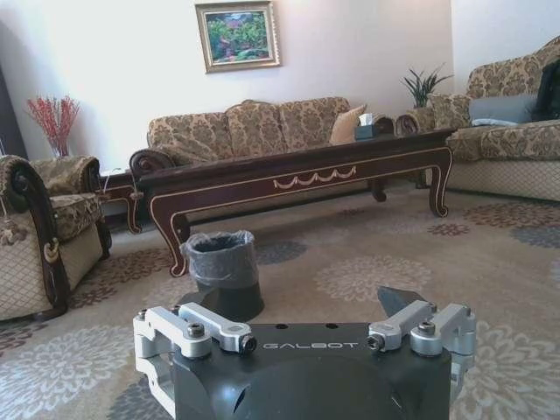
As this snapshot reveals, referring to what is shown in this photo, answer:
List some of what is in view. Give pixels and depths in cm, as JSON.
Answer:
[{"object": "table", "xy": [297, 175], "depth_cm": 168.2}, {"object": "bin", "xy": [220, 272], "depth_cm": 106.2}]

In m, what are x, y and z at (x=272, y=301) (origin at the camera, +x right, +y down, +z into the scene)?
(-0.029, 0.310, 1.224)

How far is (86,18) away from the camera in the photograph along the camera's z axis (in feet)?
9.942

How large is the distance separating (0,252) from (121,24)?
2.668 m

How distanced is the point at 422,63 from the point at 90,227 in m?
3.775

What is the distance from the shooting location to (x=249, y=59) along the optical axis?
3424 millimetres

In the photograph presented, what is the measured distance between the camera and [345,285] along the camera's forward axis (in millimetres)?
1262

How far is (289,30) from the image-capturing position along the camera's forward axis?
347.1 centimetres

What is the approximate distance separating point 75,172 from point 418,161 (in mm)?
1877

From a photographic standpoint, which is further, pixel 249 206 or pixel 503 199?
pixel 249 206

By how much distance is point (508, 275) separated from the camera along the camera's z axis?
114.5 centimetres

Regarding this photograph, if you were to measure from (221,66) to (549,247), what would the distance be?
3058mm

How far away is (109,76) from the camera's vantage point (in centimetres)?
315.1

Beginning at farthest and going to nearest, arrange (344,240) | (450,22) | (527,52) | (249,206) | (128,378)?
(450,22) → (527,52) → (249,206) → (344,240) → (128,378)

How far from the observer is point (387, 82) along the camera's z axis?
12.513 ft

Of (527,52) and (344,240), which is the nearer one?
(344,240)

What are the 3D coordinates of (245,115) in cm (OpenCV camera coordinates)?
(-33.2, -94.1, 324.9)

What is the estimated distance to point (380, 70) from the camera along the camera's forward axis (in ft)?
12.376
